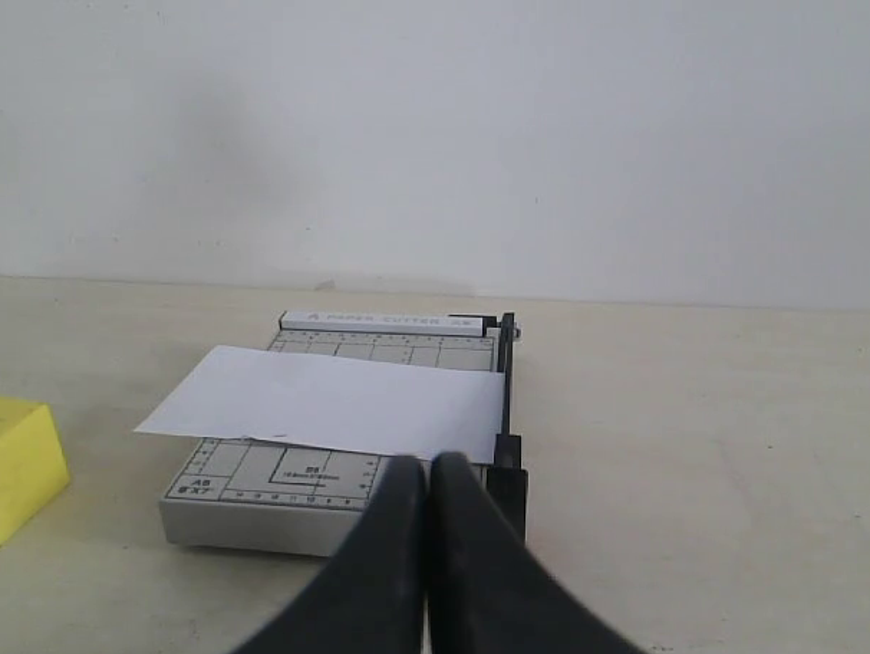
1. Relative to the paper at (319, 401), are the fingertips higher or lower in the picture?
Lower.
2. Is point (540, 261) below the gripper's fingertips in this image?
No.
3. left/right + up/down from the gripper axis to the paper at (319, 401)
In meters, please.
0.070 left, 0.149 down
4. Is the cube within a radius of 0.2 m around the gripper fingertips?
No.
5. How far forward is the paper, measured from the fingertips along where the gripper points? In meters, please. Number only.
0.325
